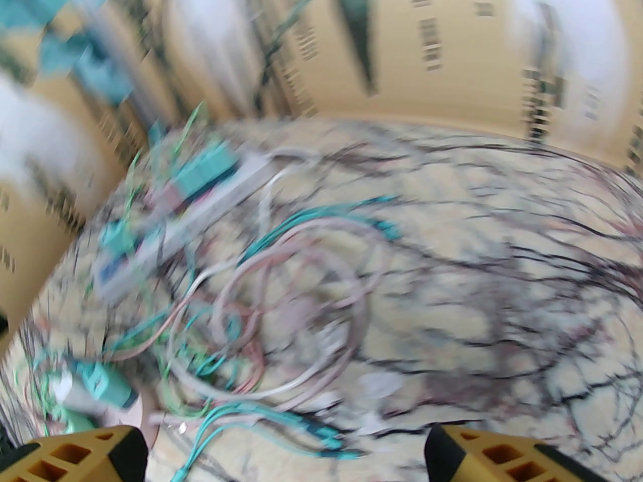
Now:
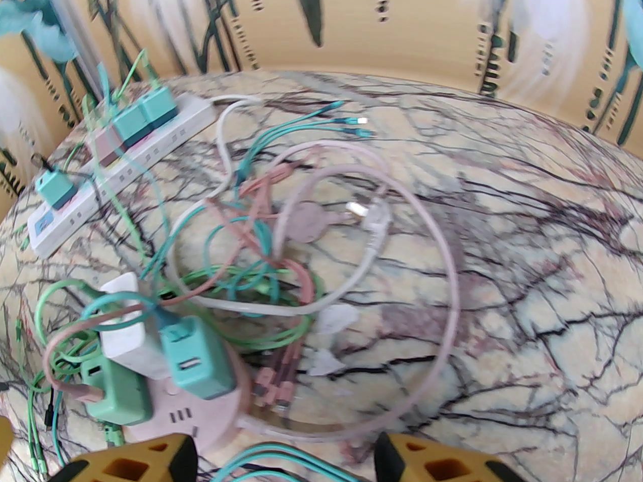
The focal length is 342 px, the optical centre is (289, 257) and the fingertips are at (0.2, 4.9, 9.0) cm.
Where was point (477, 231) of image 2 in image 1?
[519, 300]
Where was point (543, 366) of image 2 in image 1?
[564, 428]
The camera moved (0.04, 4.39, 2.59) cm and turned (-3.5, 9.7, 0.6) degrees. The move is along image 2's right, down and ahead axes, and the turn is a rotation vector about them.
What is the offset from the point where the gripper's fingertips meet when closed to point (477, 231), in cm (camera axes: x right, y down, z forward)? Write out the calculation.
In image 1: (519, 300)
Lens distortion: too large to triangulate
Depth ~ 26.9 cm
Right of the camera ~ 16.9 cm
Down from the camera ~ -2.3 cm
Offset = (right, down, depth) - fingertips = (16.9, -2.3, 26.9) - (0.2, 4.9, 9.0) = (16.7, -7.2, 17.9) cm
Between the fingers? no
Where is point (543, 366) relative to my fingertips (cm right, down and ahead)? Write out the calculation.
In image 1: (564, 428)
Lens distortion: too large to triangulate
Depth ~ 19.4 cm
Right of the camera ~ 19.9 cm
Down from the camera ~ 8.5 cm
Offset = (right, down, depth) - fingertips = (19.9, 8.5, 19.4) - (0.2, 4.9, 9.0) = (19.7, 3.6, 10.4) cm
Between the fingers? no
